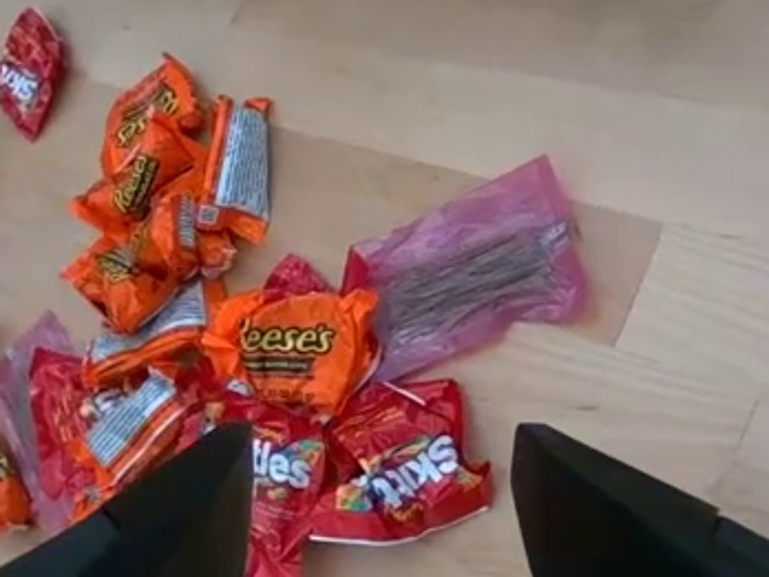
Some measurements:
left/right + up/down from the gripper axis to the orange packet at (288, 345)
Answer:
left: 2.4 centimeters / down: 5.2 centimeters
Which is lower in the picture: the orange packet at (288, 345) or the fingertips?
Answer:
the fingertips
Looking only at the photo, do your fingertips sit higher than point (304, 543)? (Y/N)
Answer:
Y
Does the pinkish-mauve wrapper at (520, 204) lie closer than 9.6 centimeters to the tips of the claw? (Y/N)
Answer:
N
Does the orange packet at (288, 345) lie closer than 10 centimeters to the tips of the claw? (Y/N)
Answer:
N
